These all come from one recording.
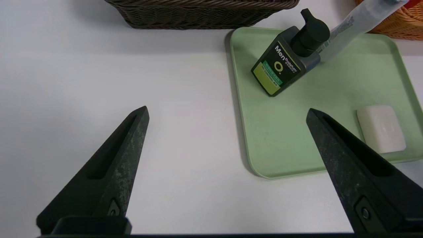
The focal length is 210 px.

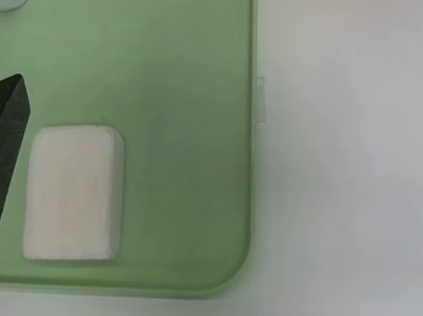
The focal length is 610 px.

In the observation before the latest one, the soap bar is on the right.
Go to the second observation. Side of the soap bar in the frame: left.
